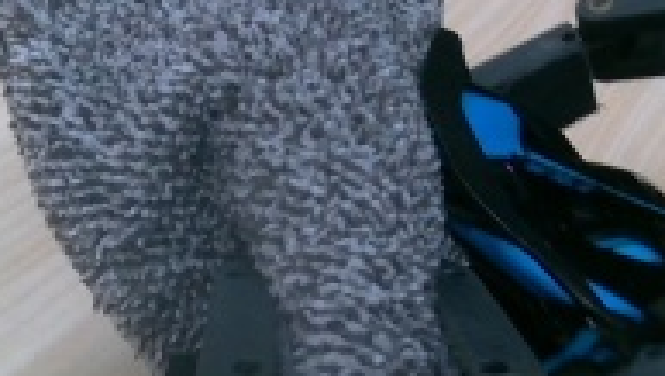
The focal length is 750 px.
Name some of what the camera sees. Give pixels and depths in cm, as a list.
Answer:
- grey cloth (263, 129): 10.0 cm

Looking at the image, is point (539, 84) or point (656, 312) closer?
point (656, 312)

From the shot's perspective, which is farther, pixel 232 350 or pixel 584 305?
pixel 584 305

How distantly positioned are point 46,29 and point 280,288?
4.9 cm

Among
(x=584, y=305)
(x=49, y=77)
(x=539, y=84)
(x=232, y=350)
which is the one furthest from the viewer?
(x=539, y=84)

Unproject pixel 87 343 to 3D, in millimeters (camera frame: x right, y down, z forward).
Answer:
(-67, 42, 196)

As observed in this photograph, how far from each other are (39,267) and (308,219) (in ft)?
0.461

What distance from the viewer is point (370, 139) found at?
0.331 ft

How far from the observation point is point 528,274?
12.8 cm

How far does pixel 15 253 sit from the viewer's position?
20.9 cm

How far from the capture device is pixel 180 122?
3.95 inches

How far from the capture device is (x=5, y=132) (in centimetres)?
23.8

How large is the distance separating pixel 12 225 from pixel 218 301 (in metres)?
0.149

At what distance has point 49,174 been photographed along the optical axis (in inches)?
3.96

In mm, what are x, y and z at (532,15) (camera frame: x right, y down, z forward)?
(89, -77, 356)

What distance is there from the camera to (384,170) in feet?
0.326

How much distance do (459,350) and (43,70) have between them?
0.065 meters

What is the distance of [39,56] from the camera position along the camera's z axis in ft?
0.330
